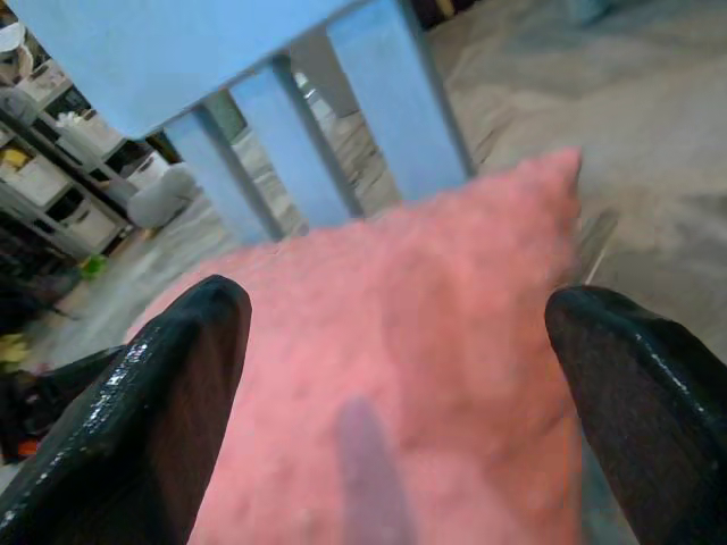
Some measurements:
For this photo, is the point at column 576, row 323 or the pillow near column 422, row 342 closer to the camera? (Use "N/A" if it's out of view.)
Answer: The point at column 576, row 323
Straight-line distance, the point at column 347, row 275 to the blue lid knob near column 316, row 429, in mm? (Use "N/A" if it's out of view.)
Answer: N/A
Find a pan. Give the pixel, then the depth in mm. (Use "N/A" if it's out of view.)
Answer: N/A
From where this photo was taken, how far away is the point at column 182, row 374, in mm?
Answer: 69 millimetres
